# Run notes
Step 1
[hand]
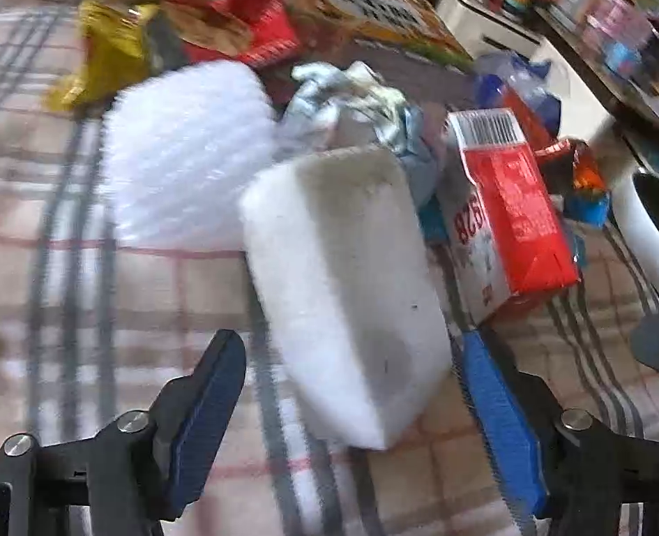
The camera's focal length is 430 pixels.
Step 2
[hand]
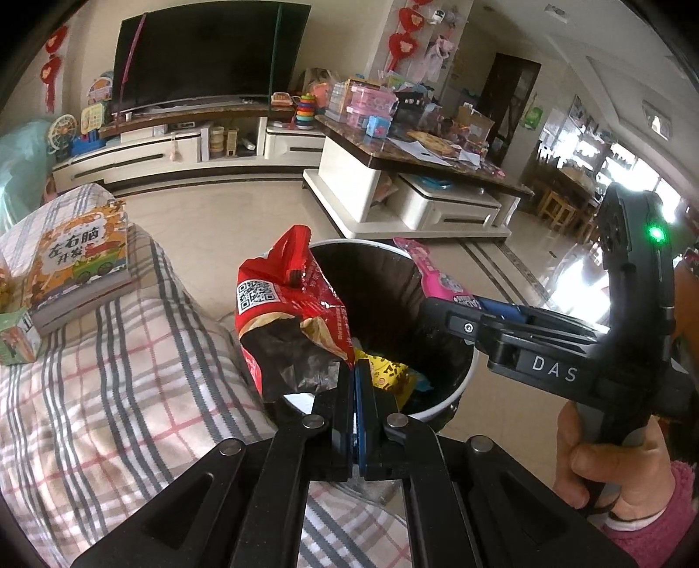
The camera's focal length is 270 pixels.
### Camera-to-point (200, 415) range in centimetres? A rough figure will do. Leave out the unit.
14

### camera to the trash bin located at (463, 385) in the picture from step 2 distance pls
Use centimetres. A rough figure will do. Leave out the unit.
19

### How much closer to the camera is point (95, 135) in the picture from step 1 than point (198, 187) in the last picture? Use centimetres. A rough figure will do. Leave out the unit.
110

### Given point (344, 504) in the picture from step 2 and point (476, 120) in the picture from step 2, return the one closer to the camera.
point (344, 504) in the picture from step 2

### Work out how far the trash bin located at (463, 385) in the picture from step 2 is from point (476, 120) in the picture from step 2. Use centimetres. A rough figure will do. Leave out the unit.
184

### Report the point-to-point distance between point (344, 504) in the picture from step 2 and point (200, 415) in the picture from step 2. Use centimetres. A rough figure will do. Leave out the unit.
11

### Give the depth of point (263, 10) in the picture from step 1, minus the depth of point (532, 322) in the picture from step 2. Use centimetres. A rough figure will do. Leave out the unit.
4

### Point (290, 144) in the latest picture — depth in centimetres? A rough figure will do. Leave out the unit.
136

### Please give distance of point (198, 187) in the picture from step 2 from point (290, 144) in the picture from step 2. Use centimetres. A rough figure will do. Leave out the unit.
59

